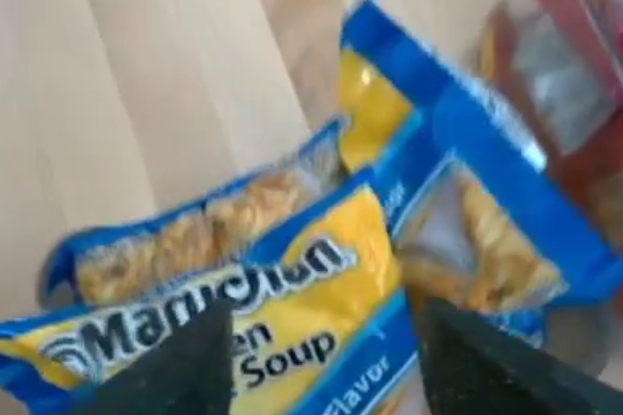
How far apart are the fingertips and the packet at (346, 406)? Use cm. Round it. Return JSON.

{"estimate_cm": 8}

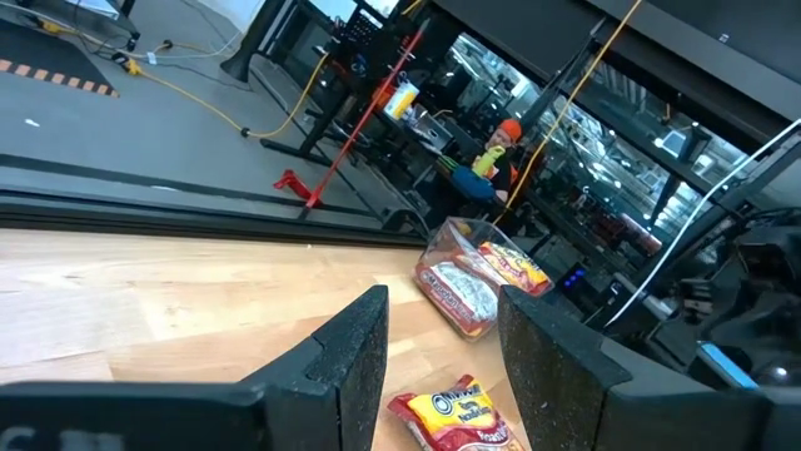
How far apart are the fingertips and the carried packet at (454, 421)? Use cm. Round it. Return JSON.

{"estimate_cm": 28}

